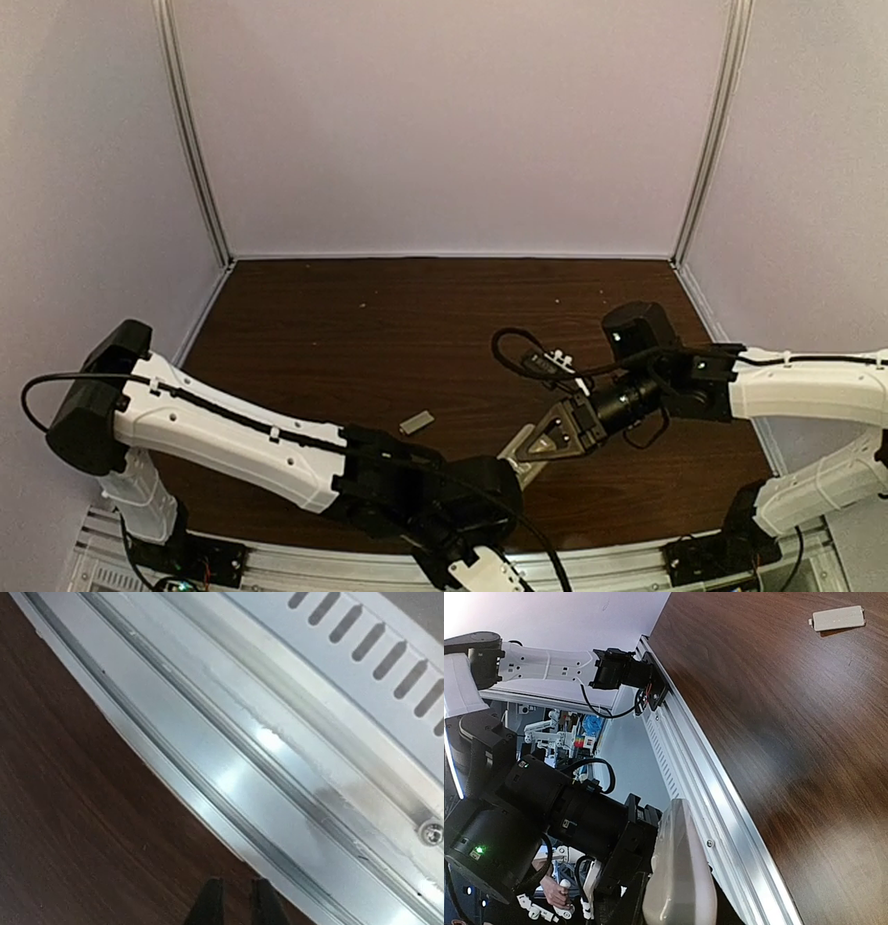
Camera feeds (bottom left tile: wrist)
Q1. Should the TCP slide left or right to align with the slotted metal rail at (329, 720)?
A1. Right

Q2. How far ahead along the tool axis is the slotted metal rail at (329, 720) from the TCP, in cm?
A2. 6cm

